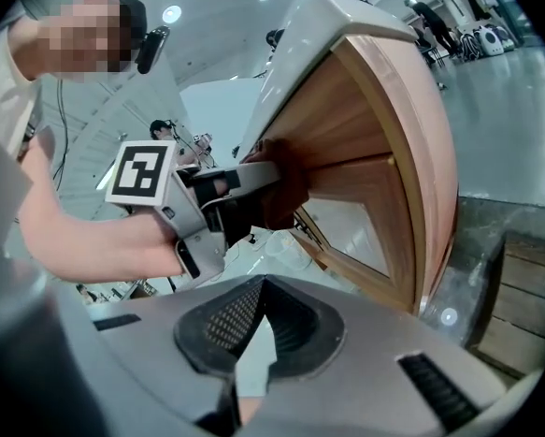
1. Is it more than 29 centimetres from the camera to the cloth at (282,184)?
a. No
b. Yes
a.
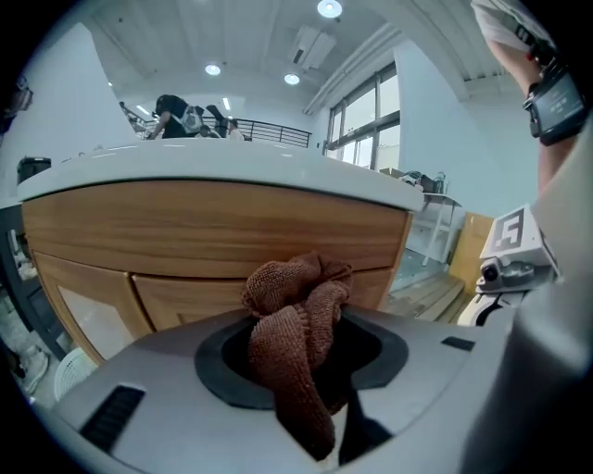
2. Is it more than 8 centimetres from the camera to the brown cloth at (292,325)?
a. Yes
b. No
b.
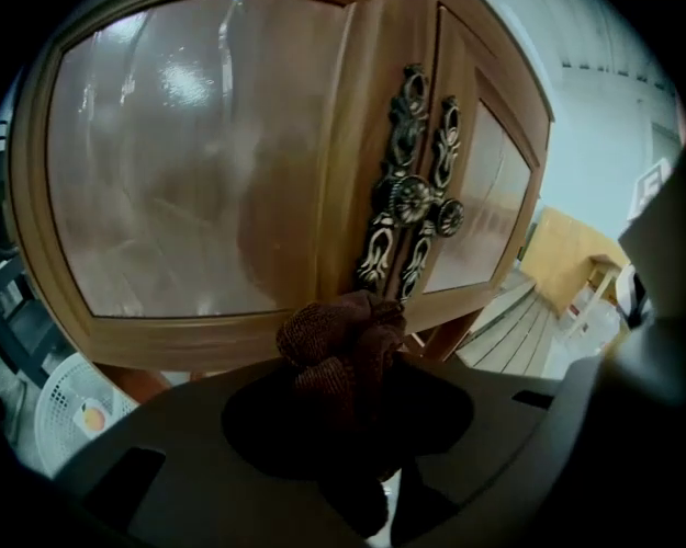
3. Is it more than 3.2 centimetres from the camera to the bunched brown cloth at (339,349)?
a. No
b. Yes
b.
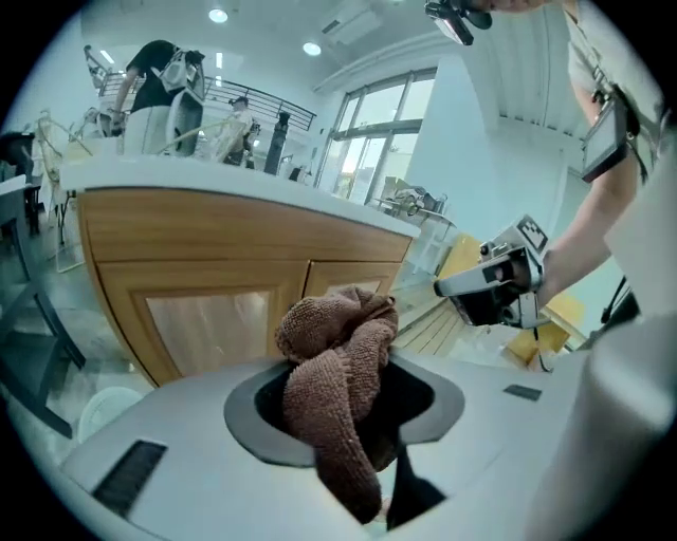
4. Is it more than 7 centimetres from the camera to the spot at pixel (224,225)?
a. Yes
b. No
a.
